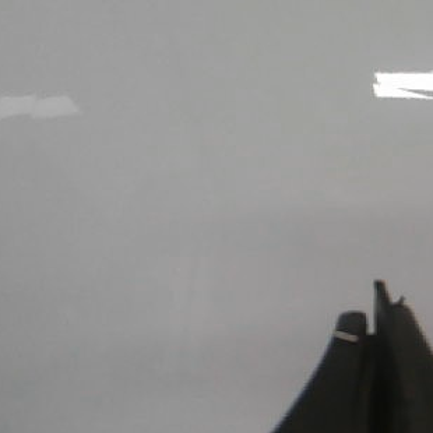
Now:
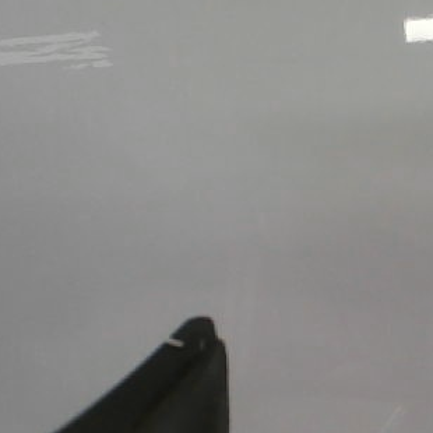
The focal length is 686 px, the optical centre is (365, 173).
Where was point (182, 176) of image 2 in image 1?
[103, 46]
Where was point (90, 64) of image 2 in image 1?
out of view
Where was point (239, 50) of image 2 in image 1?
out of view
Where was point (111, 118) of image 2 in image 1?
out of view
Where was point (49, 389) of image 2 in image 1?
out of view
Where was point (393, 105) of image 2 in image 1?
out of view
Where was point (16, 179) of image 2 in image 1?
out of view
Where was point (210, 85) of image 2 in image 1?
out of view
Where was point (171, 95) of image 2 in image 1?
out of view
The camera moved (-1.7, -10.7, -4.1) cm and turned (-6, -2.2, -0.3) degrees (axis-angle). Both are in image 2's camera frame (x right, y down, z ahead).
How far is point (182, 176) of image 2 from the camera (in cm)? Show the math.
In image 1: (103, 46)
Lens distortion: small
With the camera's turn undone = (103, 46) rotated by (6, 2.2, 0.3) degrees = (127, -29)
Disparity in y = -29 - 176 = -205 px
Pixels from centre = -29 - 173 = -202 px
Depth = (focal length × move down - pixels from centre × move ahead) / disparity = (686 × (-10.7) - (-202) × (-4.1)) / (-205) = (-7340.2 - 828.2) / (-205) = -8168.4 / (-205) = 39.8 cm
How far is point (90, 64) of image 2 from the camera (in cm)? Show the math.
In image 1: out of view, so can't triangulate
Depth by eye ≈ 39.8 cm
